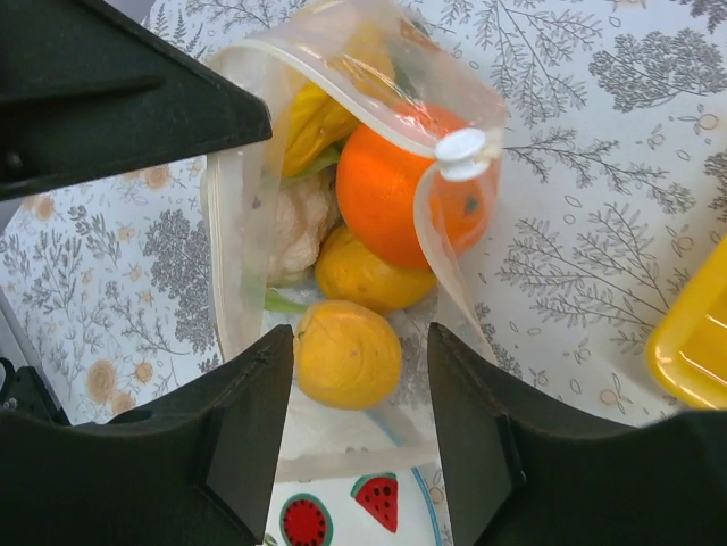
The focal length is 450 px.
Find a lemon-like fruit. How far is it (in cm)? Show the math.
Position in the image: (347, 347)
Edges: (348, 302), (348, 408)
Size in the image = 408 - 302 = 106 px
Actual size: about 5.6 cm
Distance = focal length * actual size / size in the image = 450 * 5.6 / 106 = 23.8 cm
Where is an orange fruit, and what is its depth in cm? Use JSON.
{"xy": [377, 179], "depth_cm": 18.9}
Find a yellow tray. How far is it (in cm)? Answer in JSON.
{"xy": [685, 372], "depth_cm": 19.3}
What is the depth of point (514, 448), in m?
0.06
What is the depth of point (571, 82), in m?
0.29
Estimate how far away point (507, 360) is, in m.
0.28
